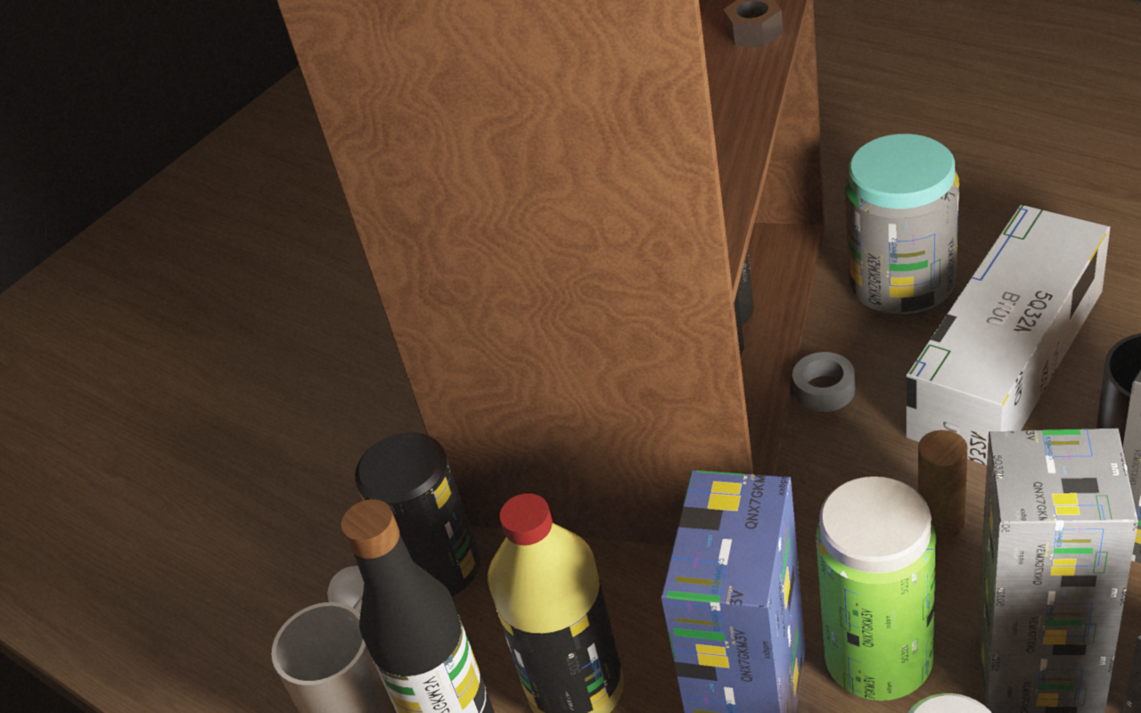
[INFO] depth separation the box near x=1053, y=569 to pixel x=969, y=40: 0.664 m
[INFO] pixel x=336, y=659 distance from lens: 1.006 m
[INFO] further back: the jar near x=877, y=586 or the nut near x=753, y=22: The nut
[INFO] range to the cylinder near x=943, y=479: 0.973 m
